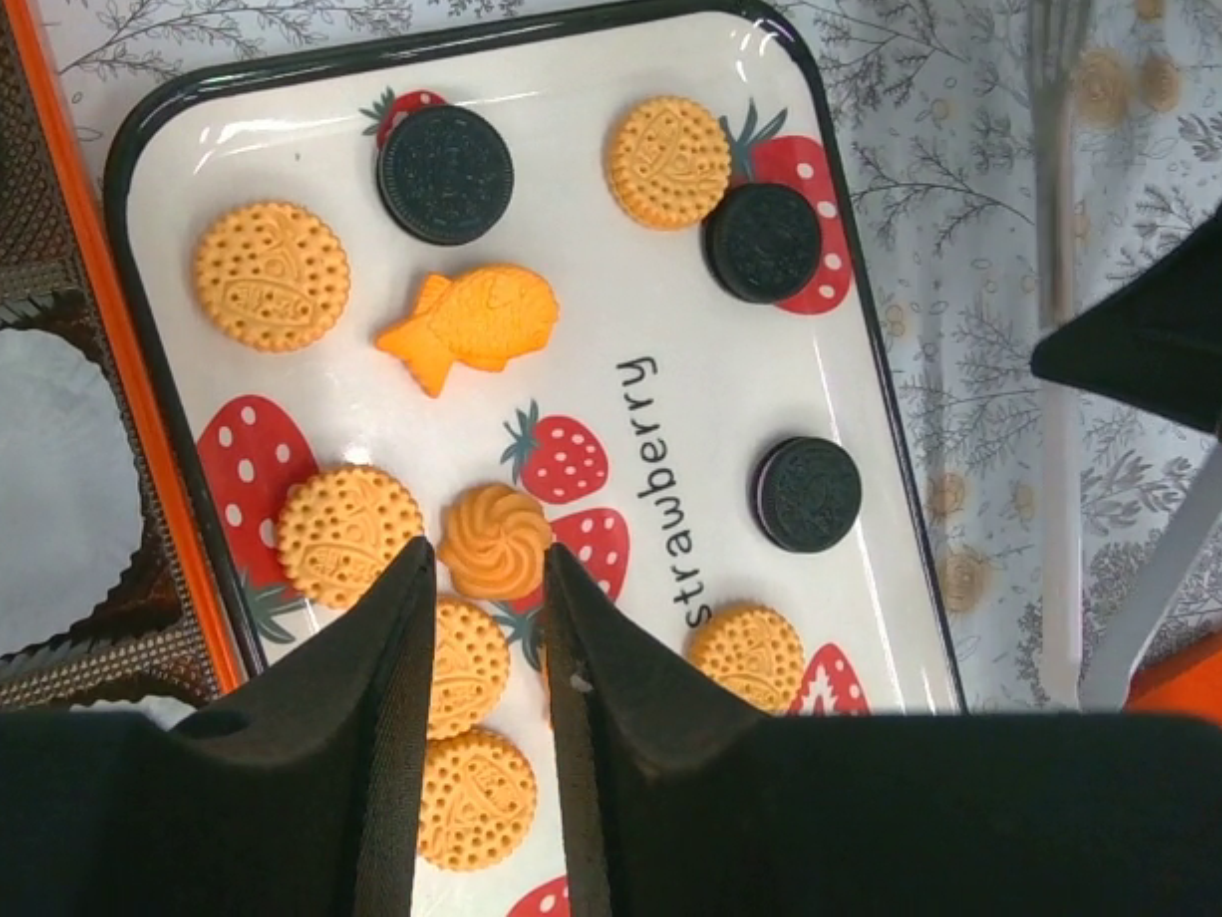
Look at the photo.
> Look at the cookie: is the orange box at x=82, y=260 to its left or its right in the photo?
left
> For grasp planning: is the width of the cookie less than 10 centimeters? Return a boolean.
true
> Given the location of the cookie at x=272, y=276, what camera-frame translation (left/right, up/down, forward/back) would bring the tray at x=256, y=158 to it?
right by 0.7 centimeters, down by 4.0 centimeters, back by 0.7 centimeters
